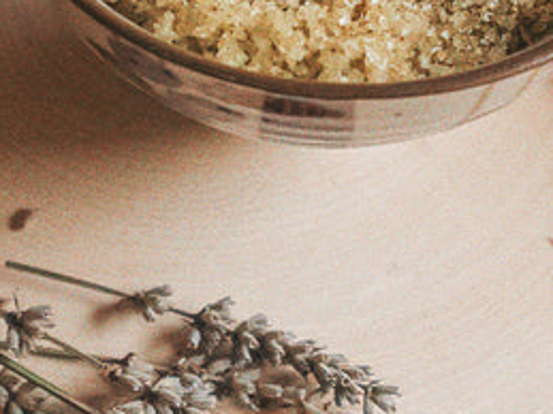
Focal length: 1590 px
* **distance to the surface at <304, 169> minus distance to the surface at <250, 56> (centimeters):** 3.8
* **Euclidean distance the dried plant stem at <33, 378> to the dried lavender sprig at <248, 342> (centimeters):** 3.6
* **measured distance the surface at <304, 169> to the surface at <359, 231> (centimeters):** 1.5
* **the dried plant stem at <33, 378> depth estimate (centimeters):** 25.8
* **the dried lavender sprig at <248, 342> distance from lens (centimeters):** 26.2
